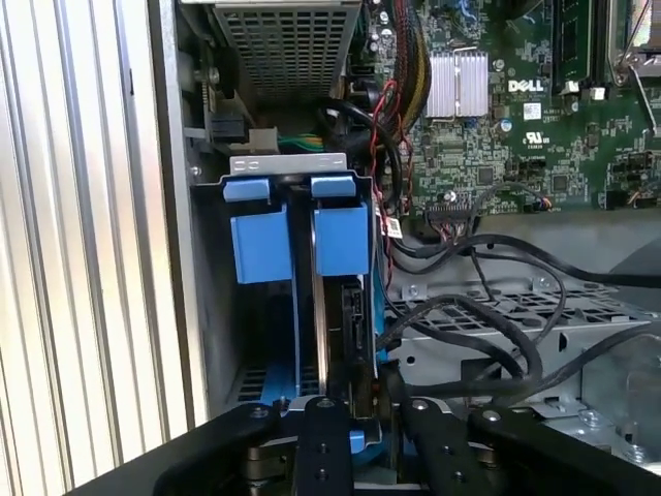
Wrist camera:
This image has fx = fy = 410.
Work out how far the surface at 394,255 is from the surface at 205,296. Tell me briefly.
approx 17.8 cm

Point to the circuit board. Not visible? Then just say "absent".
496,135

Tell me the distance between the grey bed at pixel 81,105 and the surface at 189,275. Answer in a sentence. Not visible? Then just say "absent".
absent

